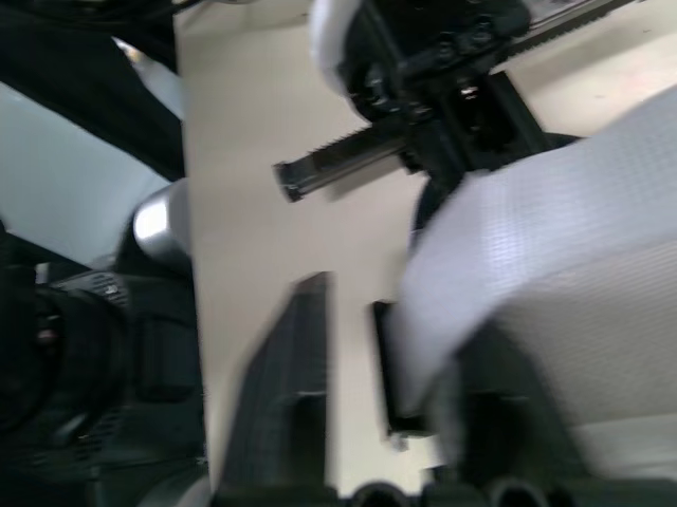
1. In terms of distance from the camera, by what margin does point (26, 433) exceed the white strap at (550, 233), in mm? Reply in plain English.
160 mm, approximately.
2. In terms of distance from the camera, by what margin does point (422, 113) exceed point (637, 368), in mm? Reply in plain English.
36 mm, approximately.
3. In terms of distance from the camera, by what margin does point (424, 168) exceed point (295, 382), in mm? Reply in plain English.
62 mm, approximately.
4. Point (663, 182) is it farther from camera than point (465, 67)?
No.
